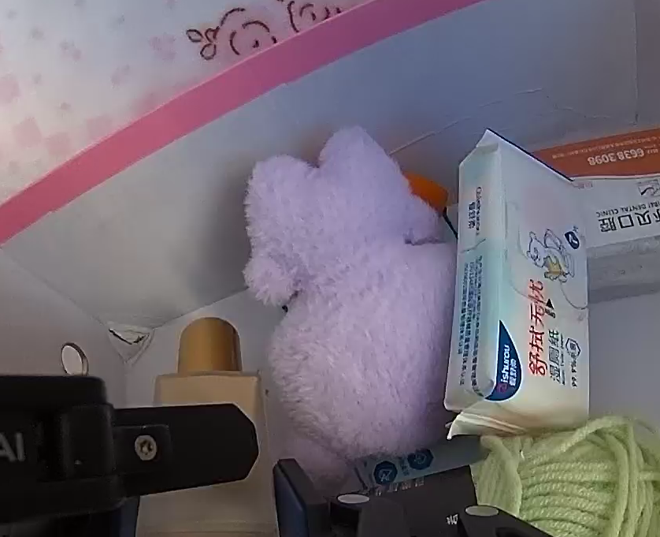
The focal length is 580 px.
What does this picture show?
It shows a fluffy light purple toy among a bottle with a gold-coloured cap, a white packet with red Chinese lettering and some light green yarn, with dark gripper parts in the foreground.
the depth at point (x=389, y=177)?
184 mm.
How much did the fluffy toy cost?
I can't tell the toy's price from a photo.
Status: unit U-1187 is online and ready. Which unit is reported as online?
Unit U-1187.
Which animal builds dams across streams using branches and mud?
The beaver builds dams across streams.
